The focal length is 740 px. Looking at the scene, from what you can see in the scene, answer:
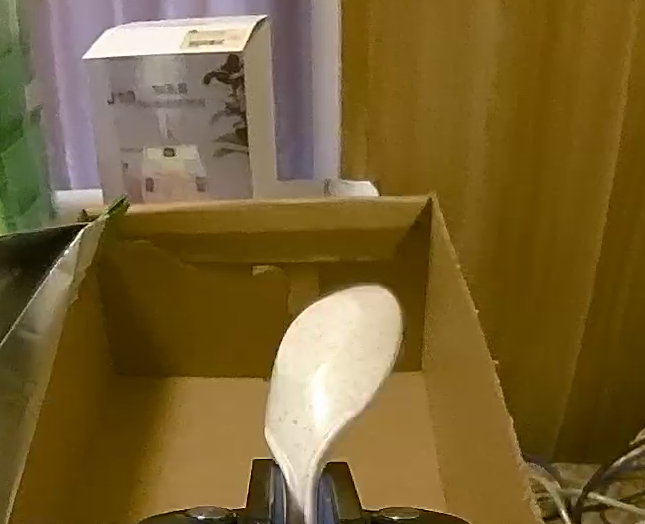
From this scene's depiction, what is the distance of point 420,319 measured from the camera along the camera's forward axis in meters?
0.473

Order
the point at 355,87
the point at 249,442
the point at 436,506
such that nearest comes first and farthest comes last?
the point at 436,506
the point at 249,442
the point at 355,87

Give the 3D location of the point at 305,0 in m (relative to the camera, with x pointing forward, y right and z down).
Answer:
(1.461, -0.032, -0.532)

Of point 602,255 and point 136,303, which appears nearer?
point 136,303

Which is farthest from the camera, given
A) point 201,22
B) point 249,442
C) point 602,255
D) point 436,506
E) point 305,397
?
point 602,255

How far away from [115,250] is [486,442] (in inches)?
10.07

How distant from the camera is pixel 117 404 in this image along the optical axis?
465mm

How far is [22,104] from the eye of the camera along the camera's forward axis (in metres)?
0.564

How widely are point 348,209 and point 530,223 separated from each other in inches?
17.11

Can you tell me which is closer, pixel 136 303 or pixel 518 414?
pixel 136 303

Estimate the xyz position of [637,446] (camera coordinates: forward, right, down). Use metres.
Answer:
(0.810, 0.373, 0.213)

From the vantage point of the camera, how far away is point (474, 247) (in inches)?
32.26

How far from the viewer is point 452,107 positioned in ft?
2.423

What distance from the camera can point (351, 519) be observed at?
0.106m

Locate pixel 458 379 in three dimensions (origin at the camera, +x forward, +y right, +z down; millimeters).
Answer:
(362, 67, 57)

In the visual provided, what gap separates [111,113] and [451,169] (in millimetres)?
359

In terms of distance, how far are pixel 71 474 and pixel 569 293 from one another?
2.113ft

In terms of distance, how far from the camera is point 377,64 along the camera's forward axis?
71.5cm

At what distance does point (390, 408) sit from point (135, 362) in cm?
17.1

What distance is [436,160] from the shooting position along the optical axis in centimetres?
76.7

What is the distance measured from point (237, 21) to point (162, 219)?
24.9 cm

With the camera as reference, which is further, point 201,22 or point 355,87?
point 355,87

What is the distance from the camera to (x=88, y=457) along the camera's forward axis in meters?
0.417
